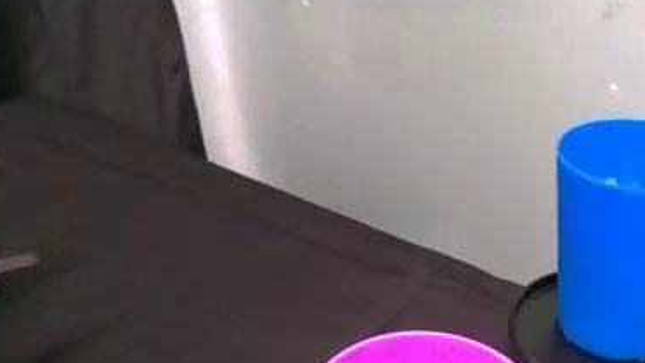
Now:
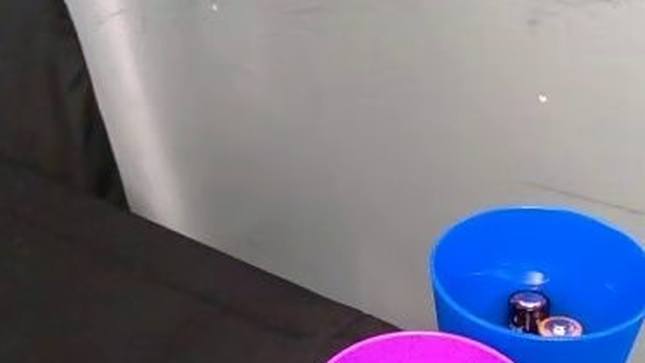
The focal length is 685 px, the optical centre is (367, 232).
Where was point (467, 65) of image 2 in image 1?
[542, 54]
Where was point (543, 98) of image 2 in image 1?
[613, 85]
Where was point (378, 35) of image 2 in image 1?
[460, 27]
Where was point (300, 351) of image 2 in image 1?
[400, 285]
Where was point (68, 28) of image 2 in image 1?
[171, 19]
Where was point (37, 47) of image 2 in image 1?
[143, 36]
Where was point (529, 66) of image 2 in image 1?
[602, 56]
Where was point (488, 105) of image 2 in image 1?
[560, 92]
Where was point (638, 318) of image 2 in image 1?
out of view
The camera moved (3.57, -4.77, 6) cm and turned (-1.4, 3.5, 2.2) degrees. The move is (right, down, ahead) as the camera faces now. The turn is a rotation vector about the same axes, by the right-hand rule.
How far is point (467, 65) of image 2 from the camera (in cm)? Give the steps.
Same point in image 1: (542, 54)
Lens distortion: small
Corrected for the turn = (542, 54) rotated by (1.4, -3.5, -2.2) degrees = (492, 33)
Disparity in y = 33 - 65 = -32 px
Pixels from centre = 33 - 232 = -199 px
Depth = (focal length * move down - pixels from centre * move ahead) / disparity = (685 * (-4.77) - (-199) * 6) / (-32) = (-3267.45 - (-1194)) / (-32) = -2073.45 / (-32) = 64.8 cm
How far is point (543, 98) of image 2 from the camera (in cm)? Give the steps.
Same point in image 1: (613, 85)
Lens distortion: small
Corrected for the turn = (613, 85) rotated by (1.4, -3.5, -2.2) degrees = (562, 62)
Disparity in y = 62 - 98 = -36 px
Pixels from centre = 62 - 232 = -170 px
Depth = (focal length * move down - pixels from centre * move ahead) / disparity = (685 * (-4.77) - (-170) * 6) / (-36) = (-3267.45 - (-1020)) / (-36) = -2247.45 / (-36) = 62.4 cm
